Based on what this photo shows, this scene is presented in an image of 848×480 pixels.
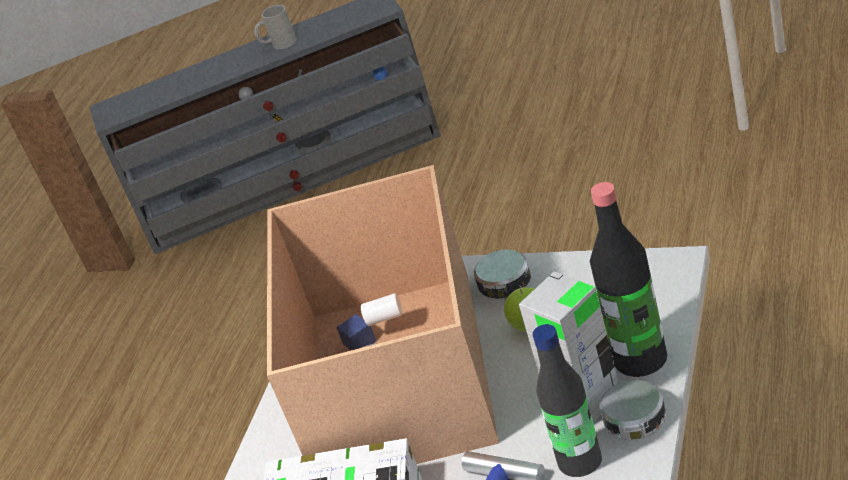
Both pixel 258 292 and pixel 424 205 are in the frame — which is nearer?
pixel 424 205

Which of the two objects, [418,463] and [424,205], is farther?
[424,205]

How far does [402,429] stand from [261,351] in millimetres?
1683

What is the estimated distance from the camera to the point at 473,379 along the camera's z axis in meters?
1.855

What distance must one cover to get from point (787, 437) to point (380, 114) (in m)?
1.681

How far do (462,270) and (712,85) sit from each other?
2026 mm

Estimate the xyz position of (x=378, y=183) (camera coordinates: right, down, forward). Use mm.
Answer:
(-68, -85, 2109)

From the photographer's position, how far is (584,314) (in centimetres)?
182.6

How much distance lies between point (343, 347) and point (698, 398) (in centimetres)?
112.8

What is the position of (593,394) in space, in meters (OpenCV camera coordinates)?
(0.228, 0.208, 1.892)

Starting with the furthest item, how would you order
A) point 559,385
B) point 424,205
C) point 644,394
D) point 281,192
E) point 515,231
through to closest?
point 281,192 > point 515,231 > point 424,205 > point 644,394 > point 559,385

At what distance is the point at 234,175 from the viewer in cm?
403.4

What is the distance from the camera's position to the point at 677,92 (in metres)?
3.970

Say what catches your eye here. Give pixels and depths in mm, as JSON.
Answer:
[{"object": "cylinder", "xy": [381, 309], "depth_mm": 2108}, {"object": "can", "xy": [502, 273], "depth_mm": 2160}]

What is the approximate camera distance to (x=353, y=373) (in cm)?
183.1

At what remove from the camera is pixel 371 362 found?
1.822 metres

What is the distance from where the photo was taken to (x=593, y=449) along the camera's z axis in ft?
5.994

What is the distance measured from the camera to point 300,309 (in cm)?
214.4
